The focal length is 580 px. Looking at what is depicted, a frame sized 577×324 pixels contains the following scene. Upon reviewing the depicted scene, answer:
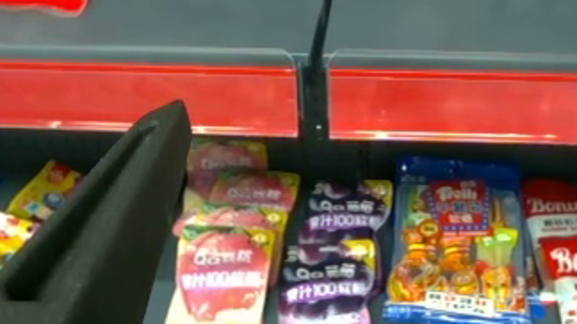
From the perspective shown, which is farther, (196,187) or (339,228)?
(196,187)

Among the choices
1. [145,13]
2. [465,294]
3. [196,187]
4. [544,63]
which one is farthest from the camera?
[196,187]

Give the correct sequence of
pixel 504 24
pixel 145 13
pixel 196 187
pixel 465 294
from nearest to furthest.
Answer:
pixel 504 24 → pixel 145 13 → pixel 465 294 → pixel 196 187

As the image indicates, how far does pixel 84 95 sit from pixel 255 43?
4.10 inches

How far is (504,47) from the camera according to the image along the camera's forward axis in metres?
0.31

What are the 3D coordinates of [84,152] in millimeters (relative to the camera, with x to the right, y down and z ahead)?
(-281, -14, 882)

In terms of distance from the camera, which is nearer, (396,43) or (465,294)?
(396,43)

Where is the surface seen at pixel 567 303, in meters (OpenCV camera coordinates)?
(0.304, 0.155, 0.601)

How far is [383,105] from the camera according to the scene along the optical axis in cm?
31.8

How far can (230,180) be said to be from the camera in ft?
2.61

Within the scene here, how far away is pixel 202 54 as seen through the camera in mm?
339

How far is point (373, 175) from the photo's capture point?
77.4 centimetres

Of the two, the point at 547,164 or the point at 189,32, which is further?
the point at 547,164

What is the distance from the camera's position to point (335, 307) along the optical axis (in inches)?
25.31

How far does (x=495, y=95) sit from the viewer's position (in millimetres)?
303

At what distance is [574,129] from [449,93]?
0.237ft

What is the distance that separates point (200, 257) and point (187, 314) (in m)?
0.06

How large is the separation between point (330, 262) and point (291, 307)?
0.232ft

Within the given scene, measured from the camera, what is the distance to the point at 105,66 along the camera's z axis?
350 mm

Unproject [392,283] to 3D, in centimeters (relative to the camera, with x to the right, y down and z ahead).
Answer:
(11.7, 13.5, 63.8)

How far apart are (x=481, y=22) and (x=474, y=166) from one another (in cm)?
42.1

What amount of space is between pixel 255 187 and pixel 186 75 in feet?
1.47

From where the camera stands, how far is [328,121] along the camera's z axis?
329mm
